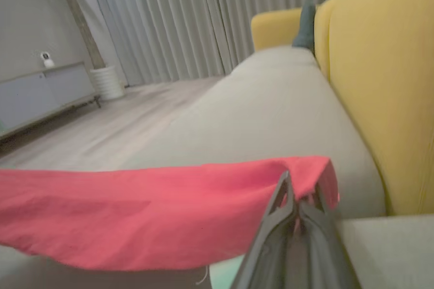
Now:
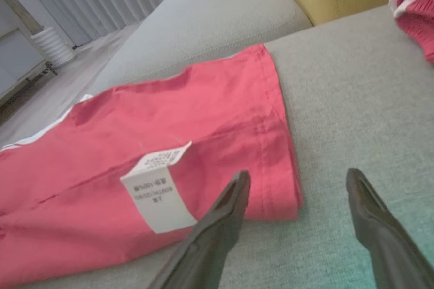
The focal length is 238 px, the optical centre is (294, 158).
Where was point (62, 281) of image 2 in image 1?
out of view
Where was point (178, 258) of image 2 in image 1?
on the gripper
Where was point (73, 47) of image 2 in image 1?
[126, 85]
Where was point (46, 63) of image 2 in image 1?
[95, 96]
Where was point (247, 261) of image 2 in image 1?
out of view
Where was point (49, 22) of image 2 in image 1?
[112, 61]
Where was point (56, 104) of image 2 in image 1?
[85, 139]
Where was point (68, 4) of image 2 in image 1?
[135, 51]
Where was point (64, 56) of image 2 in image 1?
[114, 93]
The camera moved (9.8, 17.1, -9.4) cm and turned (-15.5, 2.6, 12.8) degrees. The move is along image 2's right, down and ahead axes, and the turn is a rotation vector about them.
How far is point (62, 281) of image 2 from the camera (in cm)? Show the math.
Same point in image 1: out of view, so can't triangulate
Estimated depth ≈ 14.6 cm
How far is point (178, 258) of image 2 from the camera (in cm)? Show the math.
Same point in image 1: it moves with the camera, so can't triangulate
Estimated depth ≈ 6.6 cm
